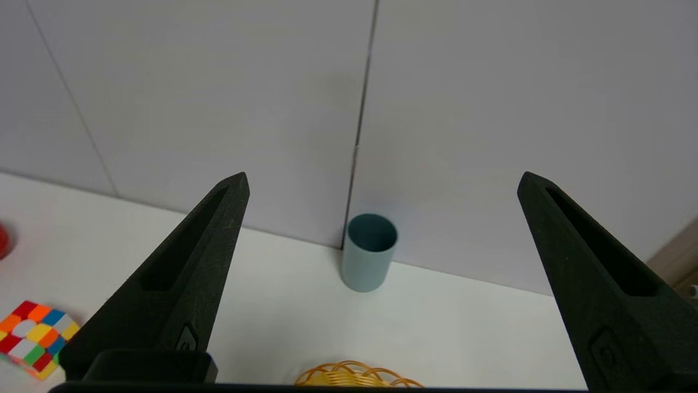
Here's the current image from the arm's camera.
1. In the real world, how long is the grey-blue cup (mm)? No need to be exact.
Roughly 117 mm.
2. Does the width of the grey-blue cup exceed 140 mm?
Nope.
